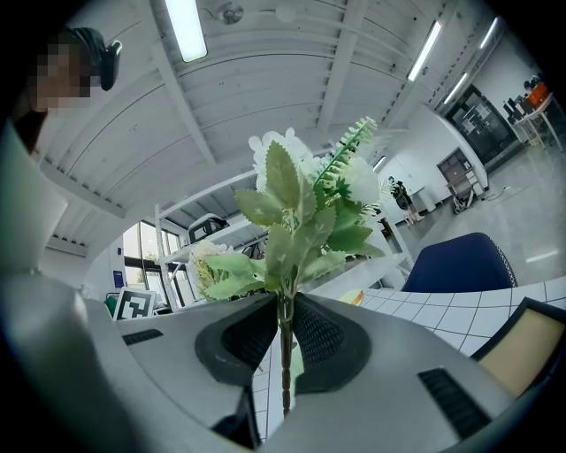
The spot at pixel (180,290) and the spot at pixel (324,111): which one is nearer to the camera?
The spot at pixel (324,111).
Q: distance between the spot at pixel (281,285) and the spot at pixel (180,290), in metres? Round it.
6.9m.
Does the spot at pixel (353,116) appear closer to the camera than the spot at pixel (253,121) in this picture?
No.
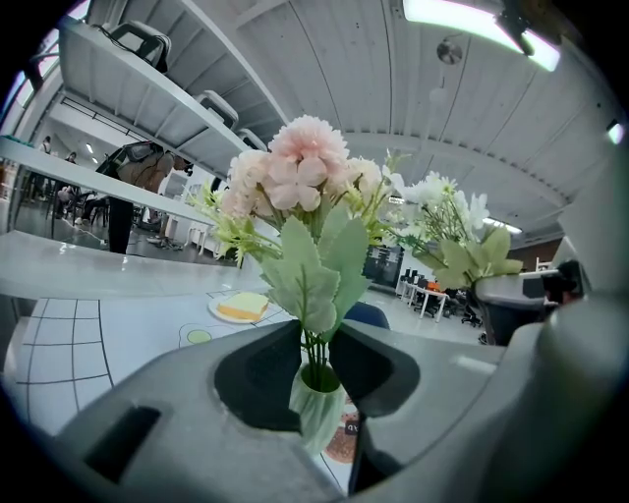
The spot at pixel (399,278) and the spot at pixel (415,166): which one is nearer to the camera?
The spot at pixel (415,166).
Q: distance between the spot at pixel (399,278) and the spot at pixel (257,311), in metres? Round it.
5.9m.
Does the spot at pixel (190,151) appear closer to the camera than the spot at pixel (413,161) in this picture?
Yes.
